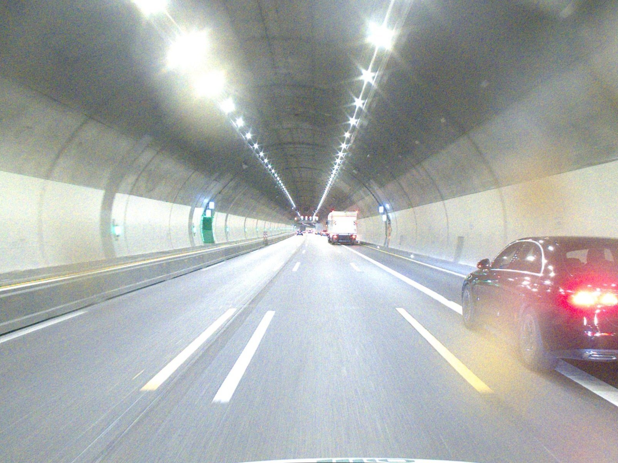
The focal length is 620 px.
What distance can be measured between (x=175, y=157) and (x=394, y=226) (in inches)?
950

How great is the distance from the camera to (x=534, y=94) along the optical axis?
51.2ft

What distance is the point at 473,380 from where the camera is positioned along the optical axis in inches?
252

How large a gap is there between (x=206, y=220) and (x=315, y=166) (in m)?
13.1

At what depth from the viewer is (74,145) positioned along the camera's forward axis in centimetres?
2340

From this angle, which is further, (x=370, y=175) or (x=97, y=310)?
(x=370, y=175)

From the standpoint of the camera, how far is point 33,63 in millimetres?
17338

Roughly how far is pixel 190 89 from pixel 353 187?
141ft

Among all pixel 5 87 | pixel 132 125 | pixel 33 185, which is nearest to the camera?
pixel 5 87

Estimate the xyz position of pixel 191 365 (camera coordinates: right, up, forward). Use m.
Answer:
(-1.29, -1.40, 6.92)

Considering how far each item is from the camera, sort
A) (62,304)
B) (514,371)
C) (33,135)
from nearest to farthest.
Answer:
(514,371), (62,304), (33,135)

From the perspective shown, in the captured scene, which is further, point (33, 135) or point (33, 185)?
point (33, 185)

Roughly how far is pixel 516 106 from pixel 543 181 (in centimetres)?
254

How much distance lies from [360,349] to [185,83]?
20446mm

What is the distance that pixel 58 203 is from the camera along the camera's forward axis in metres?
24.2

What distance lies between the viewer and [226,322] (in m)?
10.0

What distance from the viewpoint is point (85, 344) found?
8.10 meters

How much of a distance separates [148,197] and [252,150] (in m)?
13.8

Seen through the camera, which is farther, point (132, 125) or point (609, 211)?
point (132, 125)

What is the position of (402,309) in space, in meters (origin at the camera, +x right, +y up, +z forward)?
(1.84, -1.47, 12.28)

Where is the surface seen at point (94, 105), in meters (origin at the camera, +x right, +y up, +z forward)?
(-7.57, 4.23, 22.34)

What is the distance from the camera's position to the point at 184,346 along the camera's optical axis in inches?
313

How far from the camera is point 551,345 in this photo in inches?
257
